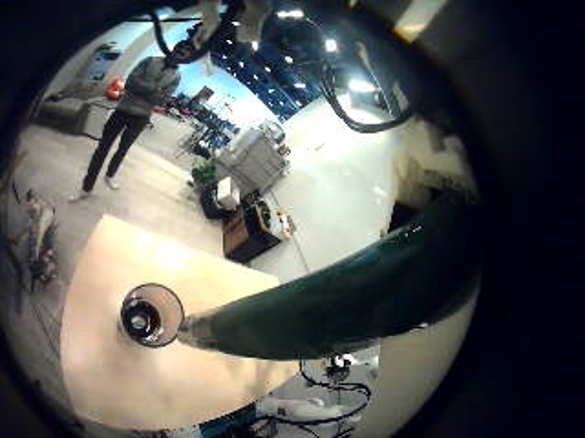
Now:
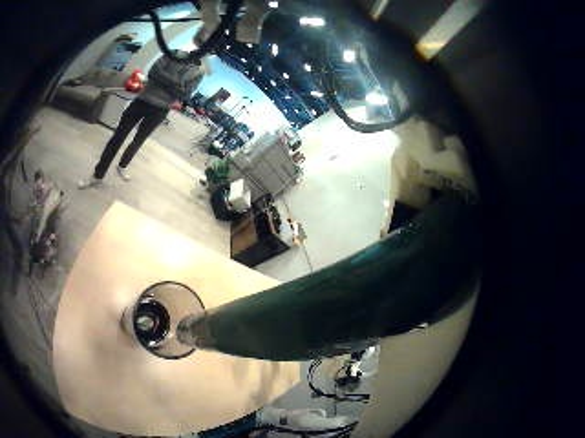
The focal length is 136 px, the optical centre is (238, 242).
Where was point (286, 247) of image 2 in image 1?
[277, 240]
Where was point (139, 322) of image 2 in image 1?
[133, 322]
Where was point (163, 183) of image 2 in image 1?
[151, 188]
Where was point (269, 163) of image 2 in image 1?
[255, 158]
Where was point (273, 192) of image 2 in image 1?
[261, 187]
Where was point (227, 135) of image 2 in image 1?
[212, 134]
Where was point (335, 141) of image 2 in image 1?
[320, 131]
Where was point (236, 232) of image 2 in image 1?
[228, 230]
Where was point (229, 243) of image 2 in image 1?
[222, 241]
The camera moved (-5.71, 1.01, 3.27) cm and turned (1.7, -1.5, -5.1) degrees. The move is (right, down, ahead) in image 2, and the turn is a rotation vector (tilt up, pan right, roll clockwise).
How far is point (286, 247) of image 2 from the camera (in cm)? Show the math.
Same point in image 1: (277, 240)
Lens distortion: small
Without the rotation = (277, 240) rotated by (-1.7, 1.5, 5.1) degrees = (281, 248)
Parallax in x = 281 − 286 = -5 px, too small to triangulate
Depth by eye ≈ 169.4 cm
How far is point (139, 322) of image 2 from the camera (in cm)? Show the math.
Same point in image 1: (133, 322)
Lens distortion: too large to triangulate
Depth by eye ≈ 24.3 cm
